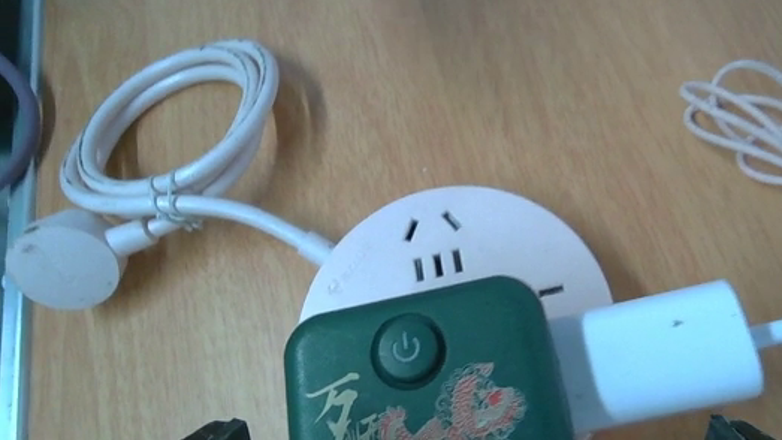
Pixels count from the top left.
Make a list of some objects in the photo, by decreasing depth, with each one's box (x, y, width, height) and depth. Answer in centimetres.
white coiled power cord: [6, 40, 326, 270]; 21.6 cm
white round power strip: [301, 186, 312, 134]; 19.2 cm

